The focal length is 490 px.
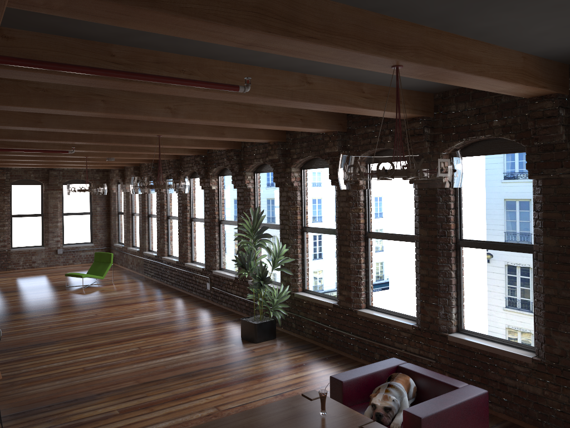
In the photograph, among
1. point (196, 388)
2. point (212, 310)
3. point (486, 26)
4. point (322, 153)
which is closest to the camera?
point (486, 26)

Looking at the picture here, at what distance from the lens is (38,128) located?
5.98 meters

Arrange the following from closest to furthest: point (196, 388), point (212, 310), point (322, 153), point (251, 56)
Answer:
point (251, 56) → point (196, 388) → point (322, 153) → point (212, 310)

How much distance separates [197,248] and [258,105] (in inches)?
240

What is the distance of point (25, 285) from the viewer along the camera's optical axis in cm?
1285

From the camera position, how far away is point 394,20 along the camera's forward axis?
3110mm

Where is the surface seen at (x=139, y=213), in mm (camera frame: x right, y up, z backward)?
(-4173, -632, -14191)

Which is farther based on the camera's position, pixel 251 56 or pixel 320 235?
pixel 320 235

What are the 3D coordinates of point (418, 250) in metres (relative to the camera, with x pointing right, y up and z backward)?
(1.58, -0.70, -5.85)

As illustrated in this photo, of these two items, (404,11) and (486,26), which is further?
(486,26)

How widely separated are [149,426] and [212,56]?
363 cm

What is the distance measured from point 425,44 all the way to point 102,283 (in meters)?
11.6

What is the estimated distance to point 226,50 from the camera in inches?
148

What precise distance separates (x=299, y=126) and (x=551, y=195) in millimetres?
3012

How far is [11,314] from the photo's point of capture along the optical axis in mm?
9693

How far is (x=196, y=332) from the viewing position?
26.8 feet

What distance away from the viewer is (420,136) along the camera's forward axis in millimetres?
5509

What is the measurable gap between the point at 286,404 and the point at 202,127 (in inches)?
168

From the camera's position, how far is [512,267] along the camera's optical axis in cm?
504

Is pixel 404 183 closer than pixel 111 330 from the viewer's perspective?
Yes

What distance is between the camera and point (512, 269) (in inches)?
199

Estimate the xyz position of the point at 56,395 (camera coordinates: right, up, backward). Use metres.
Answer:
(-2.64, -2.36, -5.70)

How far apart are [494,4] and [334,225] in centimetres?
479
